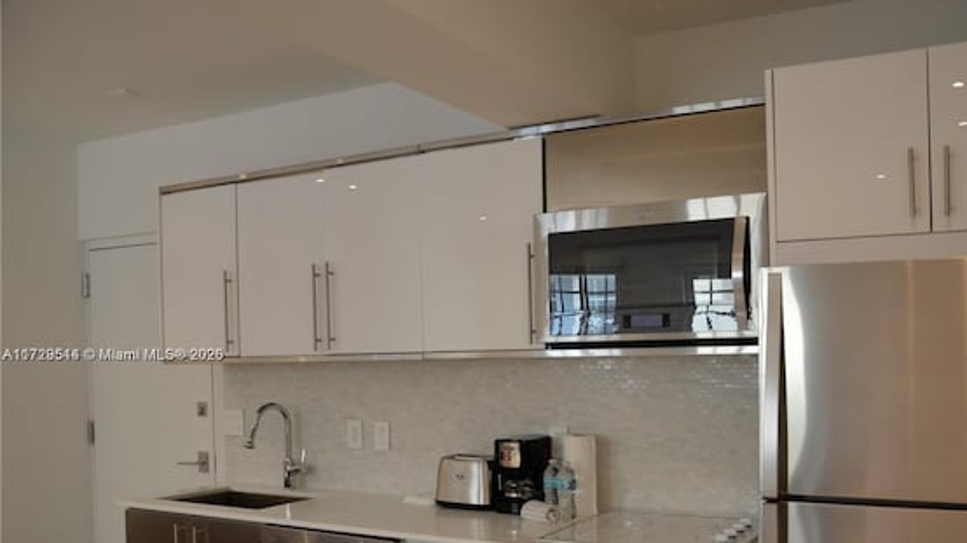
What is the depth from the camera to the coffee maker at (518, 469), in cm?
314.6
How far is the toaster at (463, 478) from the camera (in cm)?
327.3
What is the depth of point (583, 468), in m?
3.107
